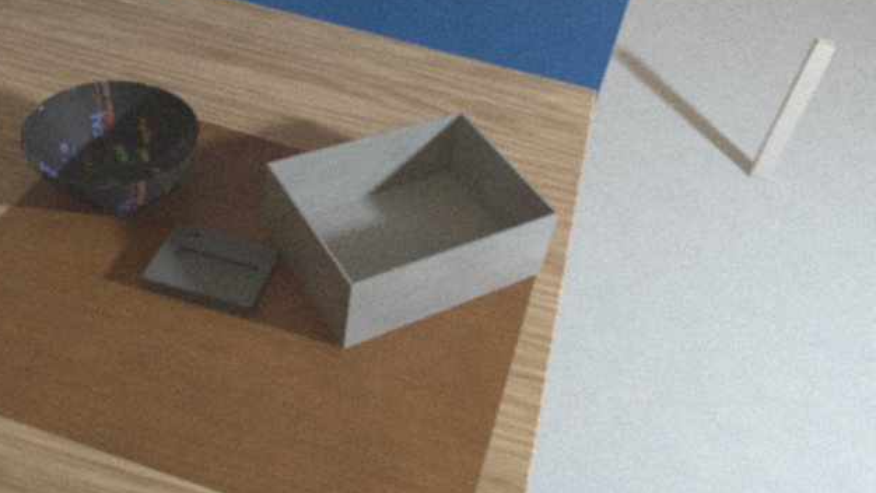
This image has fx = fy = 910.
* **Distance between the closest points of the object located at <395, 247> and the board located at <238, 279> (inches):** 0.2 inches
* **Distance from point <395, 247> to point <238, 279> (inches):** 5.8 inches
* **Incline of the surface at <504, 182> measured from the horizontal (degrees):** 90 deg
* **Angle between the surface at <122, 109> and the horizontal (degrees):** 64 deg
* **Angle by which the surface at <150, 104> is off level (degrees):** 67 deg
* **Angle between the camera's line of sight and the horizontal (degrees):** 44 deg
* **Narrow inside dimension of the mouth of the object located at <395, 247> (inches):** 5.9 inches
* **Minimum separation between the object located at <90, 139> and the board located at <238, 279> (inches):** 1.1 inches
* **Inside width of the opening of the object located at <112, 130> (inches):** 5.7 inches
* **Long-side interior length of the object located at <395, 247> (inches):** 7.7 inches
